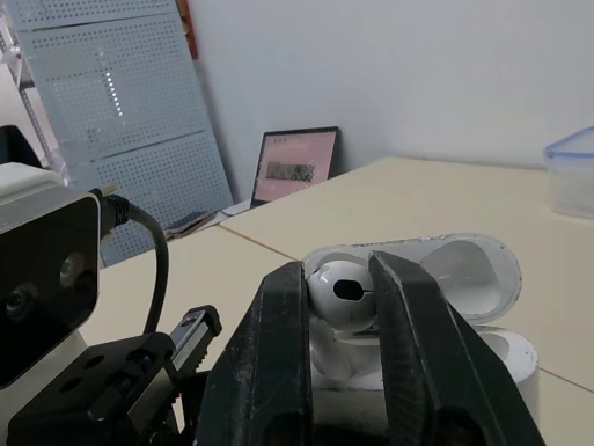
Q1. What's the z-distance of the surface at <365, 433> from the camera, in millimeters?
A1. Approximately 95 millimeters.

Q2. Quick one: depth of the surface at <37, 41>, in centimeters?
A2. Approximately 119.4 centimeters.

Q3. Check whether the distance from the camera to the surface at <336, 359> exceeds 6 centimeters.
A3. Yes.

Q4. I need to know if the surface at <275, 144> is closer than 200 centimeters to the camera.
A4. Yes.

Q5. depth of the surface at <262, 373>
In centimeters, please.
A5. Approximately 6.2 centimeters.

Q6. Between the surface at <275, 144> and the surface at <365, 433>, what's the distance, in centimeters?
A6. Approximately 112.6 centimeters.

